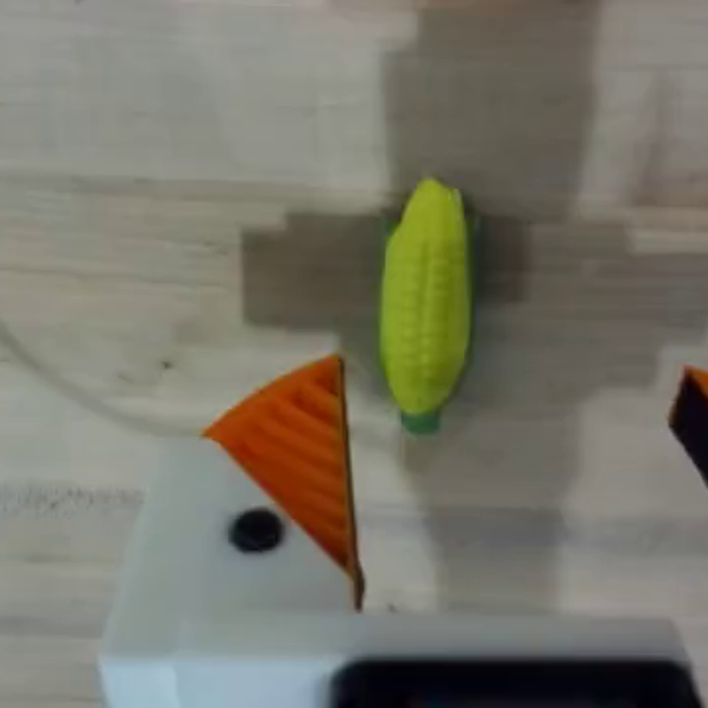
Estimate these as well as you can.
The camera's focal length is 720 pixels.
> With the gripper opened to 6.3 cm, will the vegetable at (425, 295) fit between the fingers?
Yes
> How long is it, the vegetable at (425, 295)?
9.6 cm
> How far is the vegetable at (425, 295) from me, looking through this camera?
25.2 cm
